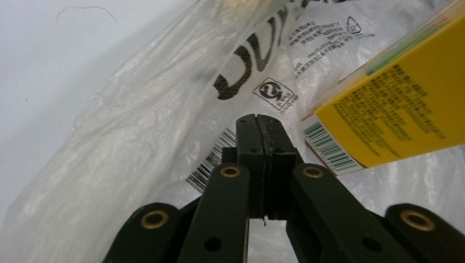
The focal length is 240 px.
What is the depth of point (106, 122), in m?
0.115
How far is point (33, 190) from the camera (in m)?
0.099
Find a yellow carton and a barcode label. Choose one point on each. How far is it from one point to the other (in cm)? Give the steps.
Yellow carton: pixel (393, 118), depth ~ 9.8 cm
Barcode label: pixel (341, 162), depth ~ 13.2 cm
Difference across the image ~ 2.3 cm
Depth difference = 13.2 - 9.8 = 3.4 cm
Total distance = sqrt(difference across the image**2 + depth difference**2) = sqrt(2.3**2 + 3.4**2) = 4.1 cm
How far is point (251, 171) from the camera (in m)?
0.081
